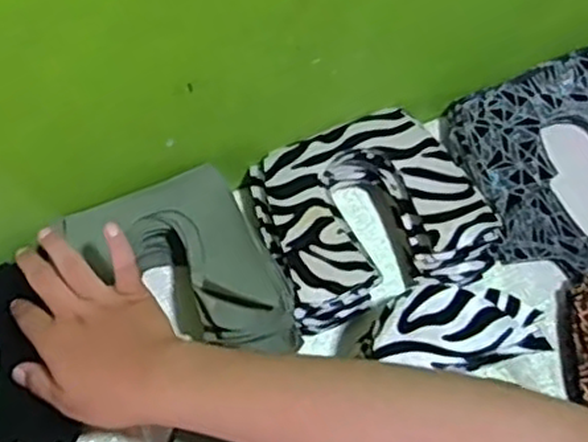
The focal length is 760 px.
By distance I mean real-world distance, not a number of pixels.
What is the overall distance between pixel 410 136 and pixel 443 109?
7.8cm

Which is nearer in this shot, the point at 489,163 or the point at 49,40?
the point at 49,40

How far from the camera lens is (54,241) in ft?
1.612

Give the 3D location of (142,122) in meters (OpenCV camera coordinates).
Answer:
(-0.101, -0.065, 0.488)

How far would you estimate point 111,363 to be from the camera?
45.1 centimetres

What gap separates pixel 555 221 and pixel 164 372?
0.346 metres

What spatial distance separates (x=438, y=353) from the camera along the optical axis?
0.513 m

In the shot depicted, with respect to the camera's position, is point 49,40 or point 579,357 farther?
point 579,357

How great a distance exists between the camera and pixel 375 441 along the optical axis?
0.379m

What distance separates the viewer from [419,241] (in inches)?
22.91

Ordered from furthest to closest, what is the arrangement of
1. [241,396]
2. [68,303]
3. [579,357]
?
[579,357]
[68,303]
[241,396]

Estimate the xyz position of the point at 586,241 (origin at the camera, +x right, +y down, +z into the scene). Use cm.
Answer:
(21.9, 1.3, 61.5)

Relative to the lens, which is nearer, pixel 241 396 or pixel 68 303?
pixel 241 396

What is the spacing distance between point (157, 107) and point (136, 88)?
0.098 feet

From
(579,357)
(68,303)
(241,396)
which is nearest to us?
(241,396)

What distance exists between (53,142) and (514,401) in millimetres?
301

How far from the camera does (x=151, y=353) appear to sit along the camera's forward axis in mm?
449

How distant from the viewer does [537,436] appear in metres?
0.352

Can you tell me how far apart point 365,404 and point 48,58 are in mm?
241

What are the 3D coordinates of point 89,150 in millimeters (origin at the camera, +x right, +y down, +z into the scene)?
(-139, -48, 496)

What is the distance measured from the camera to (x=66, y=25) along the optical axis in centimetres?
37.3

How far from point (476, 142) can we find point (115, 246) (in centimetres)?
31.1

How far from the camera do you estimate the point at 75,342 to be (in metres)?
0.465
